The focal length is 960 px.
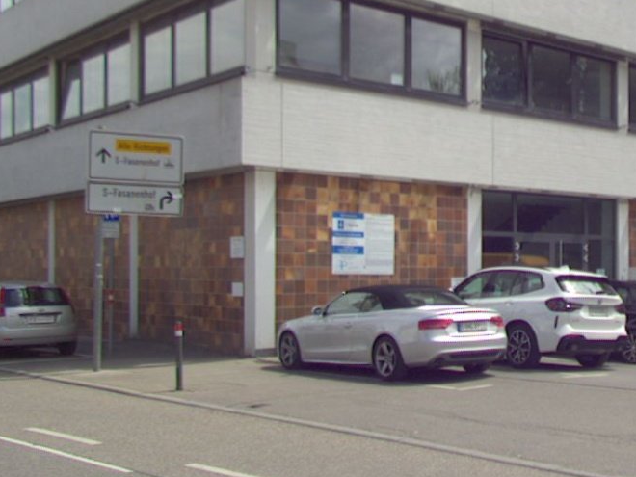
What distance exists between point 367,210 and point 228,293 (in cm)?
317

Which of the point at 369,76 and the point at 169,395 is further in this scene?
the point at 369,76

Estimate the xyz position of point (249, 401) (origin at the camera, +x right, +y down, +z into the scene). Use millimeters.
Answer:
(-825, 1991, 12492)

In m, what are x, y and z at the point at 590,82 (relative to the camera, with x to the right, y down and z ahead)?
(7.81, -4.42, 26.99)

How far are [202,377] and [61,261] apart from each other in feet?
38.7

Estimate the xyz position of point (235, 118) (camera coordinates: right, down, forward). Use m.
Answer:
(-1.37, -2.06, 17.66)

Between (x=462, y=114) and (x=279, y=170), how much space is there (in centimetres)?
466

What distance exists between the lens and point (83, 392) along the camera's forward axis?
1451 cm

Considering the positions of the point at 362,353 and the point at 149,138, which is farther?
the point at 149,138

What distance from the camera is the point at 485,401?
37.9ft

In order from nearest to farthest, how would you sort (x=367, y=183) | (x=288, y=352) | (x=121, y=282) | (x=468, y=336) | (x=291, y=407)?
1. (x=291, y=407)
2. (x=468, y=336)
3. (x=288, y=352)
4. (x=367, y=183)
5. (x=121, y=282)

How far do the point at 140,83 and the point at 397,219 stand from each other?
22.6 feet

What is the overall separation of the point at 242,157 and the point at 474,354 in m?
6.17

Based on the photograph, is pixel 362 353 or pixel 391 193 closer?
pixel 362 353

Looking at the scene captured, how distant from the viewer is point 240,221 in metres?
18.8

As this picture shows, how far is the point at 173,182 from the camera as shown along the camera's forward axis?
17.0 metres

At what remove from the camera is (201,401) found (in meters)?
12.8

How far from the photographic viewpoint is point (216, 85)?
772 inches

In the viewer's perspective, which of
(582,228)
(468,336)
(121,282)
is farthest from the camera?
(582,228)

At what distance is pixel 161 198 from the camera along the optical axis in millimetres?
16958

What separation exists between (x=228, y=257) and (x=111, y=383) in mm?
4258

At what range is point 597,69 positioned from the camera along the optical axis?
80.8 feet

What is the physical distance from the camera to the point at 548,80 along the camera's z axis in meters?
26.9
